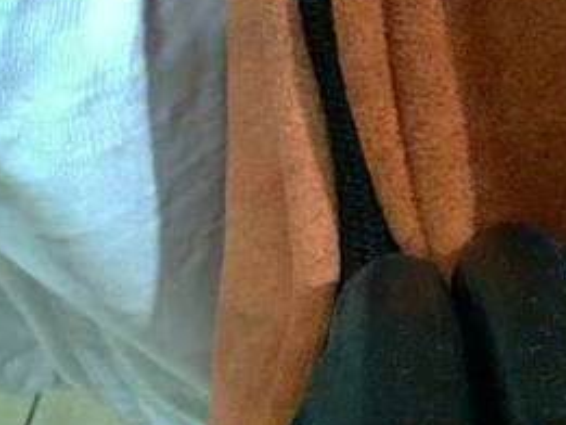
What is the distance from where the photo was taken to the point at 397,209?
0.093 meters

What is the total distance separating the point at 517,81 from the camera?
91mm

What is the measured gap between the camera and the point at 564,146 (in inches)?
3.54

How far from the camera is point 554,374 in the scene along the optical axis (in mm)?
65

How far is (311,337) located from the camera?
0.322 feet

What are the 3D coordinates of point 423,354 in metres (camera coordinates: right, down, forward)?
(0.011, 0.011, 0.069)

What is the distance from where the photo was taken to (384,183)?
93mm

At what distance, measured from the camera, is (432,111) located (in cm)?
9.4

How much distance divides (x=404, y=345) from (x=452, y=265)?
26 mm

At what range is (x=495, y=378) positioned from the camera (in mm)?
68

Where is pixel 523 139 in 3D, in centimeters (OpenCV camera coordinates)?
(2.6, -0.8, 9.3)

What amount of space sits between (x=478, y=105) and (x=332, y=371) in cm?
3.8

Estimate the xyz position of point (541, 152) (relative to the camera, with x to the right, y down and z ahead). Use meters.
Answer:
(0.028, -0.006, 0.092)

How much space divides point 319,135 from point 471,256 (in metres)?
0.022

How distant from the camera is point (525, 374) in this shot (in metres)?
0.066
